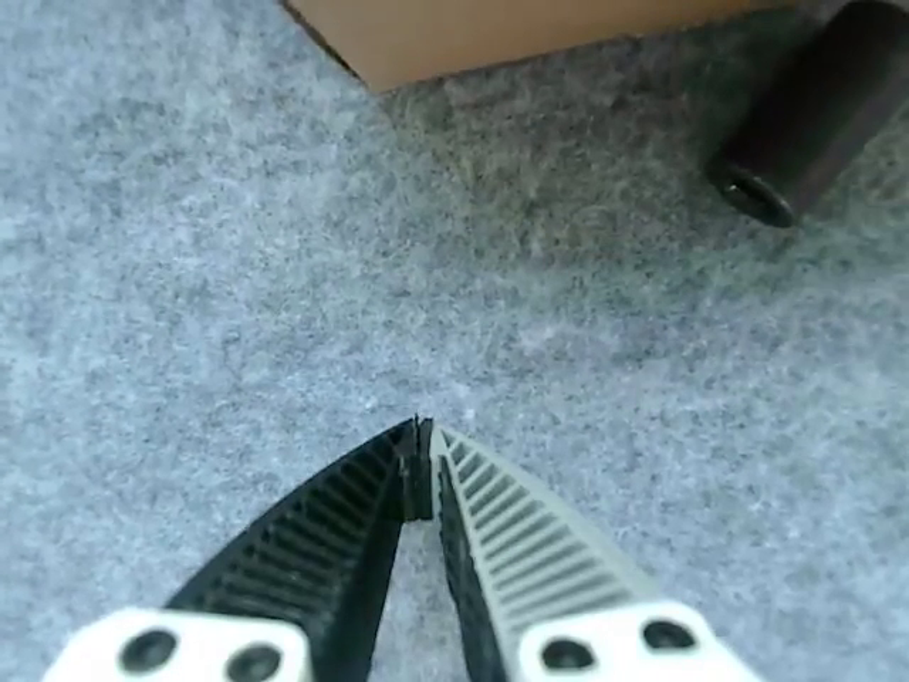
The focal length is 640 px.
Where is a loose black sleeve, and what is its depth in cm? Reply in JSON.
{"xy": [808, 124], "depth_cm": 10.1}
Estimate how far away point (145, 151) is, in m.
0.13
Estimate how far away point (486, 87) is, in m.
0.12
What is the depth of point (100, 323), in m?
0.13
